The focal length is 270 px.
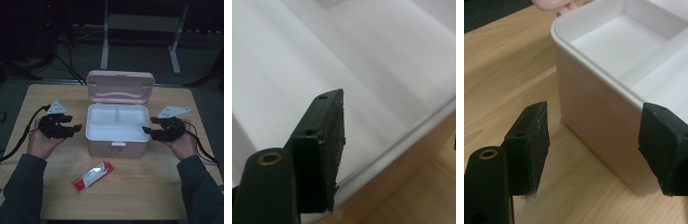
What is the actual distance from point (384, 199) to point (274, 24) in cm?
15.0

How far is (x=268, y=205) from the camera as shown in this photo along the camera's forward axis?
55 millimetres

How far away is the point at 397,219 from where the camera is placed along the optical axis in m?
0.209

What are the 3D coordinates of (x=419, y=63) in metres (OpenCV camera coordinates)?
(0.045, -0.029, 0.158)

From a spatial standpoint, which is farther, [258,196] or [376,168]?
[376,168]

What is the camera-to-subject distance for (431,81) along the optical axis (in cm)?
15.0

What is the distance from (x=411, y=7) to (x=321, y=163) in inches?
6.04

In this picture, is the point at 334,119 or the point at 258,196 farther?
the point at 334,119

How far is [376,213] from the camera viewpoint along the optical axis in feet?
0.694

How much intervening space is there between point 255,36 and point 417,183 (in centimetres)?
16.4

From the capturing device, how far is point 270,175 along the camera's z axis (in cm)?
6.3

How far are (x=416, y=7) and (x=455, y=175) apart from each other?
0.468 feet

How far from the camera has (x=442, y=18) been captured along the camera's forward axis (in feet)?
0.560

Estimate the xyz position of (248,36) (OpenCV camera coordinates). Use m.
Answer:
(-0.055, -0.044, 0.163)

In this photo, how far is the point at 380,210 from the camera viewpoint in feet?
0.698

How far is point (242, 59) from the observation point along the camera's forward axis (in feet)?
0.510

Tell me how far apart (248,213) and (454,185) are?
0.674 feet

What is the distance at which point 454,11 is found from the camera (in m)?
0.161

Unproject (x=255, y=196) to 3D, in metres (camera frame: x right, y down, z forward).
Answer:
(-0.018, 0.017, 0.058)

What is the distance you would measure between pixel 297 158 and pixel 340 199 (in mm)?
20
